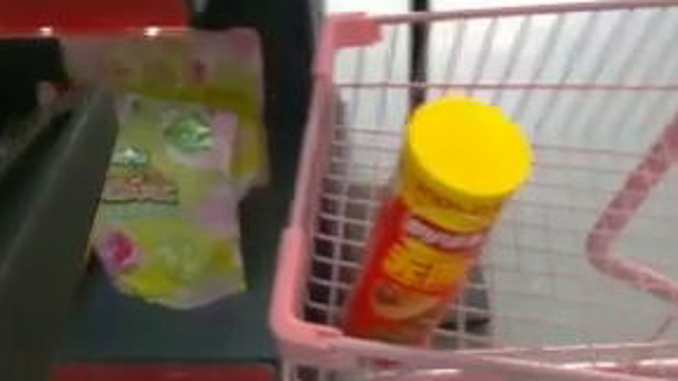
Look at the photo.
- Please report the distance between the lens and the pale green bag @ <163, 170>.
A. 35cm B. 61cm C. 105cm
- B
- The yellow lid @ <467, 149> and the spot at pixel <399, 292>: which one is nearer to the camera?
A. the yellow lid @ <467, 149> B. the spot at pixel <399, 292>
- A
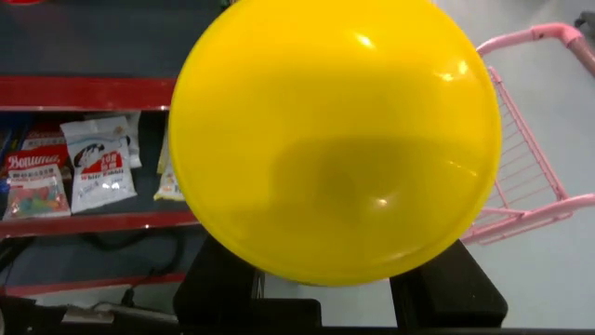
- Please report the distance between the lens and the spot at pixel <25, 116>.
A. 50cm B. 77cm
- B
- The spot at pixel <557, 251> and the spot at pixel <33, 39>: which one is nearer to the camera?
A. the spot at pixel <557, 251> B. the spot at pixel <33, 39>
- B
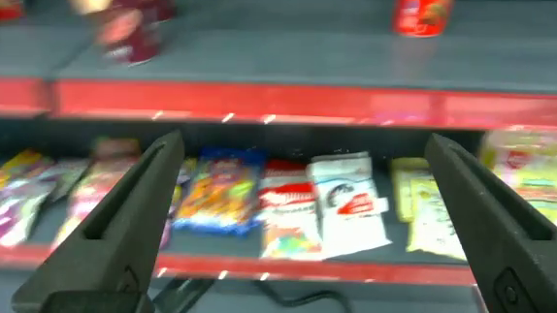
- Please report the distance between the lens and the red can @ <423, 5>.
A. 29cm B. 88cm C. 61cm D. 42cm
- D
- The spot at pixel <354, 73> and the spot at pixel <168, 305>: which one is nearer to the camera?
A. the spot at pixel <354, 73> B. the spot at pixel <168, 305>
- A
